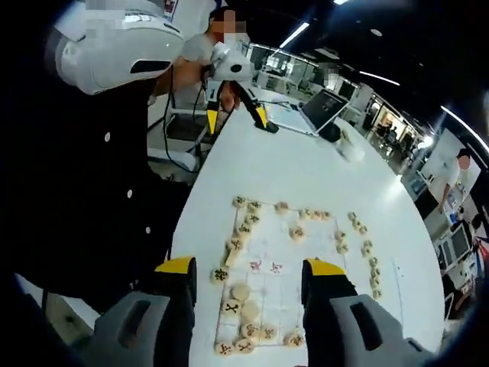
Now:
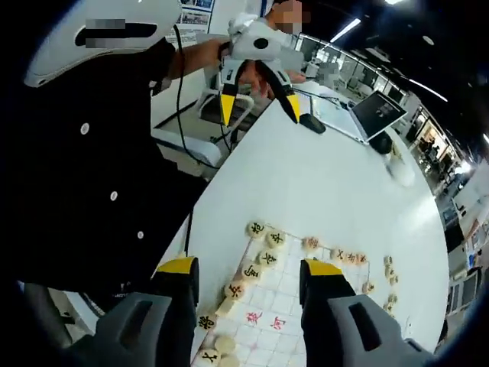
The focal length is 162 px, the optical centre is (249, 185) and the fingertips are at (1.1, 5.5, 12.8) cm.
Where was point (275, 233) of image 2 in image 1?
[254, 202]
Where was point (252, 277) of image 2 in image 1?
[245, 232]
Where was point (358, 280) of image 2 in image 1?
[329, 230]
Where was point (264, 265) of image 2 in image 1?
[252, 223]
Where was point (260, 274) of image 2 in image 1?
[251, 230]
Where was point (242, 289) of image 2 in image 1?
[241, 242]
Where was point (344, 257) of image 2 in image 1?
[310, 213]
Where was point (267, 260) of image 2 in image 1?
[253, 219]
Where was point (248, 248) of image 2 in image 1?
[237, 214]
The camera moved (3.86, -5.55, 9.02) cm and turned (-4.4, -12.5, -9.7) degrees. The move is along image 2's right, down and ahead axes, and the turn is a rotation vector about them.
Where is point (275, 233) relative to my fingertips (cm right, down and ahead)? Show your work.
Same point in image 1: (254, 202)
Lens distortion: small
Corrected for the turn = (254, 202) rotated by (4.4, 12.5, 9.7) degrees = (288, 193)
Disparity in y = 193 − 233 = -40 px
Pixels from centre = 193 − 185 = 8 px
Depth = (focal length × move down − pixels from centre × move ahead) ÷ disparity = (162 × (-5.55) − 8 × 9.02) ÷ (-40) = (-899.1 − 72.16) ÷ (-40) = -971.26 ÷ (-40) = 24.3 cm
Right of the camera ≈ 4.1 cm
Down from the camera ≈ 7.6 cm
From the fingertips = (right, down, depth) − fingertips = (4.1, 7.6, 24.3) − (1.1, 5.5, 12.8) = (3.0, 2.1, 11.5) cm
Between the fingers? no
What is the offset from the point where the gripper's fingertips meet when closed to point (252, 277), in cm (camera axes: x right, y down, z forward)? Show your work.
Same point in image 1: (245, 232)
Lens distortion: too large to triangulate
Depth ≈ 18.5 cm
Right of the camera ≈ 0.4 cm
Down from the camera ≈ 11.9 cm
From the fingertips = (right, down, depth) − fingertips = (0.4, 11.9, 18.5) − (1.1, 5.5, 12.8) = (-0.7, 6.4, 5.7) cm
Between the fingers? no
